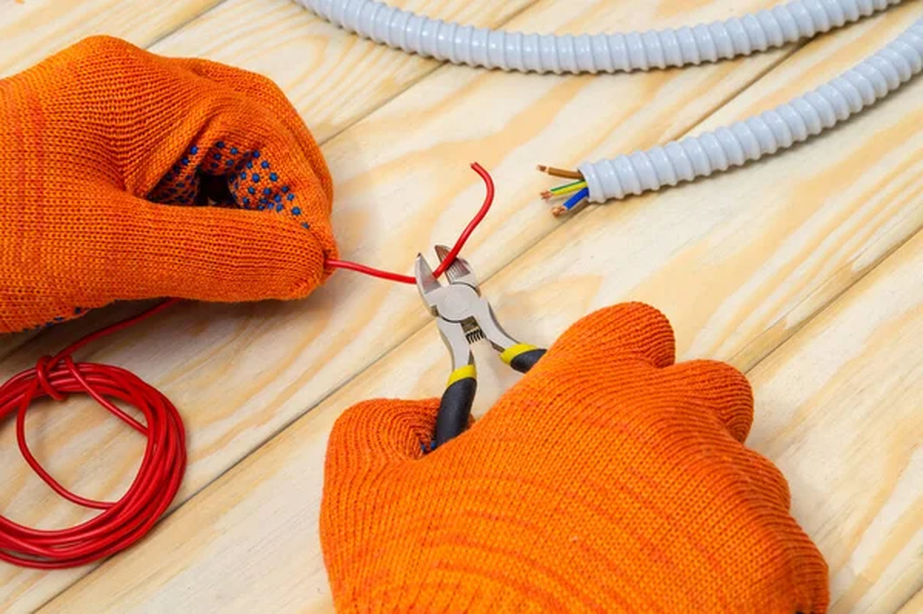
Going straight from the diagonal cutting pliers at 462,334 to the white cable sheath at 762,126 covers 0.18 m.
